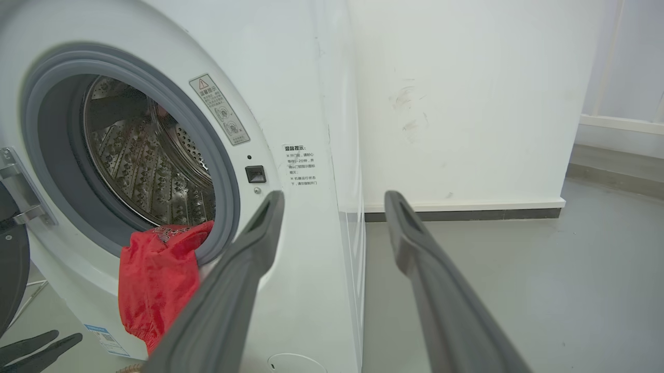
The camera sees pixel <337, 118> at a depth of 29.9 cm.
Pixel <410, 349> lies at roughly 56.8 cm from the camera.
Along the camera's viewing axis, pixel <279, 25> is 22.4 cm out.
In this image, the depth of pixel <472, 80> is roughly 75.5 cm.
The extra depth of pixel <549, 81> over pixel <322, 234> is 40.4 cm.
